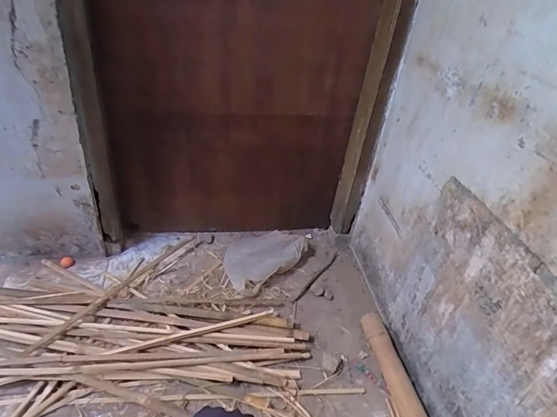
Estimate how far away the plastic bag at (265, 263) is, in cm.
146.9
